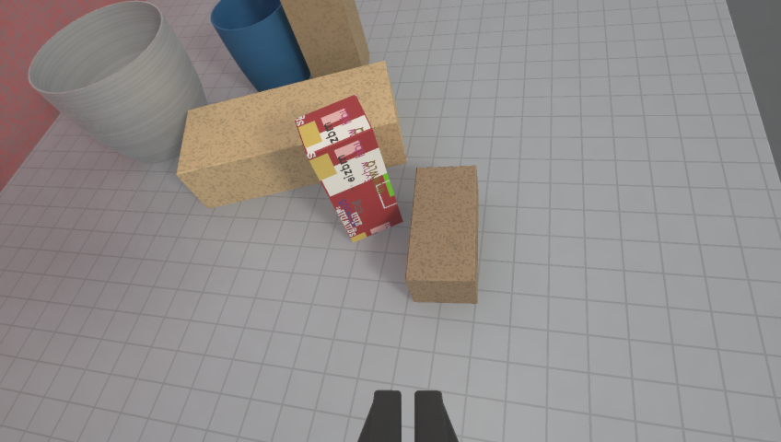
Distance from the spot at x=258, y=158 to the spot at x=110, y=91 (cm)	12
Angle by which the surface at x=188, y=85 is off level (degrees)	83
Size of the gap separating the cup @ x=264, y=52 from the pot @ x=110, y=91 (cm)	3
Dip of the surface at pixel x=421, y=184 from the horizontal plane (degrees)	0
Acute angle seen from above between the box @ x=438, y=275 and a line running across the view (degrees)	84
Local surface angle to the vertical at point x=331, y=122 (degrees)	90
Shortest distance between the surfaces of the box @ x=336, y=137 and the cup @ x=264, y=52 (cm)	15
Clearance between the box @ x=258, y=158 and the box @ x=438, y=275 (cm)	4
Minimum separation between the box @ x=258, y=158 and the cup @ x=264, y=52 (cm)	4
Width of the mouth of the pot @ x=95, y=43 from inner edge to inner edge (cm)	11
